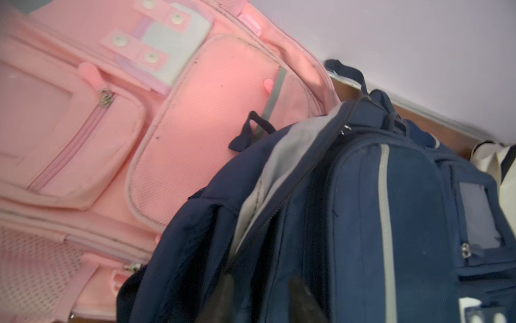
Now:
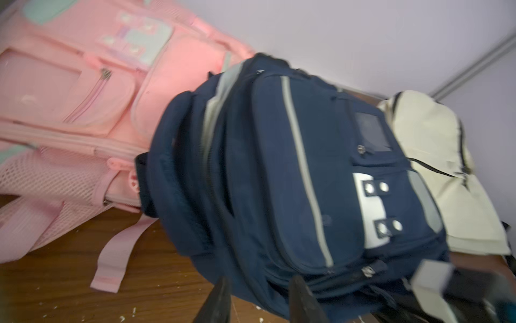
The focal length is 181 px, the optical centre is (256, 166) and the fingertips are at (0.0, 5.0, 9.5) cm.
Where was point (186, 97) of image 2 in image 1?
[205, 205]
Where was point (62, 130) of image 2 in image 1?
[24, 203]
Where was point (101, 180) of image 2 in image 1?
[70, 284]
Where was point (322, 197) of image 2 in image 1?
out of view
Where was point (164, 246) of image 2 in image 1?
out of view
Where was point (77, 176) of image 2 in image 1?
[38, 279]
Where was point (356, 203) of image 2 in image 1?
out of view
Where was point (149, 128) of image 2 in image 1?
[148, 207]
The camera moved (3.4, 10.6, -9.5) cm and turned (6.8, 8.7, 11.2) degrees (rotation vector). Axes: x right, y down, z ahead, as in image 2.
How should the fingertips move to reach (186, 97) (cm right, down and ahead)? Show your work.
In image 1: (205, 205)
Lens distortion: small
With the camera's turn undone = (205, 205) rotated by (-6.8, -8.7, -11.2) degrees = (183, 244)
Parallax in y = 244 - 97 = 147 px
Pixels from centre = 244 - 166 = 78 px
Depth = (focal length × move down - pixels from centre × move ahead) / parallax = (181 × 10.6 - 78 × (-9.5)) / 147 = (1918.6 - (-741)) / 147 = 2659.6 / 147 = 18.1 cm
Right of the camera ≈ -7.1 cm
Down from the camera ≈ -6.5 cm
From the fingertips = (right, down, depth) - fingertips = (-7.1, -6.5, 18.1) - (0.0, 5.0, 9.5) = (-7.1, -11.5, 8.6) cm
Between the fingers? no
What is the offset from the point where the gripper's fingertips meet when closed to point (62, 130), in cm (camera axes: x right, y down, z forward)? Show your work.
In image 1: (24, 203)
Lens distortion: small
With the camera's turn undone = (24, 203) rotated by (-6.8, -8.7, -11.2) degrees = (-66, 302)
Parallax in y = 302 - 130 = 172 px
Pixels from centre = 302 - 166 = 136 px
Depth = (focal length × move down - pixels from centre × move ahead) / parallax = (181 × 10.6 - 136 × (-9.5)) / 172 = (1918.6 - (-1292)) / 172 = 3210.6 / 172 = 18.7 cm
Right of the camera ≈ -20.2 cm
Down from the camera ≈ -3.4 cm
From the fingertips = (right, down, depth) - fingertips = (-20.2, -3.4, 18.7) - (0.0, 5.0, 9.5) = (-20.2, -8.4, 9.2) cm
Between the fingers? no
